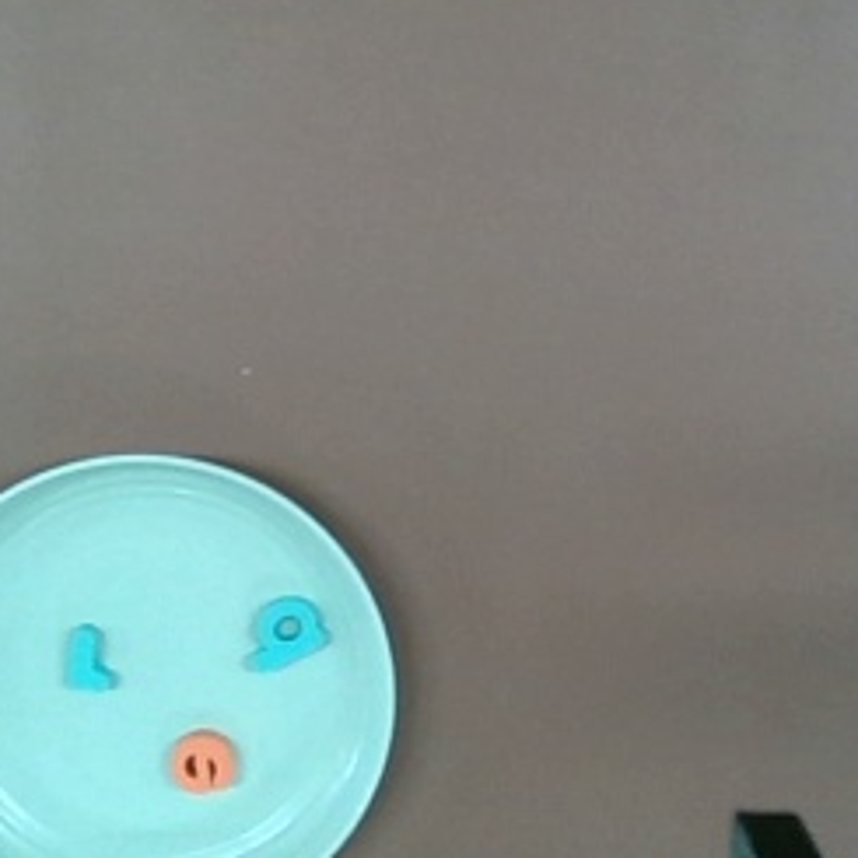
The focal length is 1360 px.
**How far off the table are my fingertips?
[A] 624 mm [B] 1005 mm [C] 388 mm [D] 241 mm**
[C]

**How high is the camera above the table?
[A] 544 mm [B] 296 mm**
[A]

